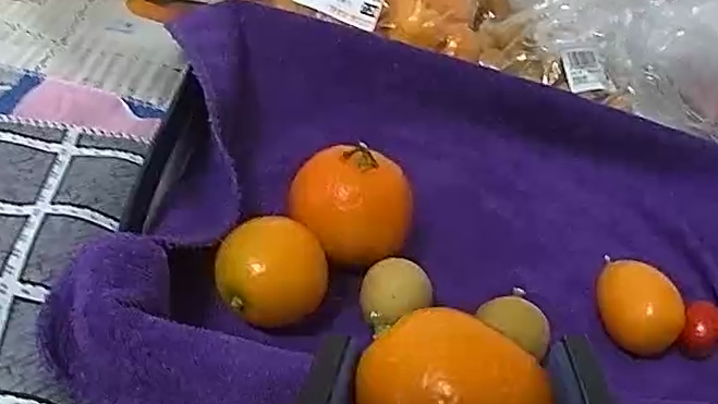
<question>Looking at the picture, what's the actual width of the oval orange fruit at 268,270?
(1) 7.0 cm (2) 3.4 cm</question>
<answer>2</answer>
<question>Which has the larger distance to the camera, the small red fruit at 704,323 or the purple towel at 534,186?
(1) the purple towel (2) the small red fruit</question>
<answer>1</answer>
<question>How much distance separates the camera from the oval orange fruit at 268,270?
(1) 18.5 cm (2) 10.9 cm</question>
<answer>1</answer>
